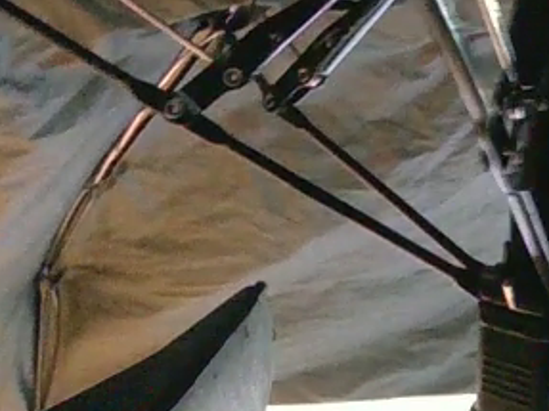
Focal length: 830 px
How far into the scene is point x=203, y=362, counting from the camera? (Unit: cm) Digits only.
11.0
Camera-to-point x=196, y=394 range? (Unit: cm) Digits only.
10.0
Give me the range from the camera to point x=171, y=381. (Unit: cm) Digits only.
10.4
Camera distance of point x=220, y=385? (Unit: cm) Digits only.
10.6
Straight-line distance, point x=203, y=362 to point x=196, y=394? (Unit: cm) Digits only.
1.0
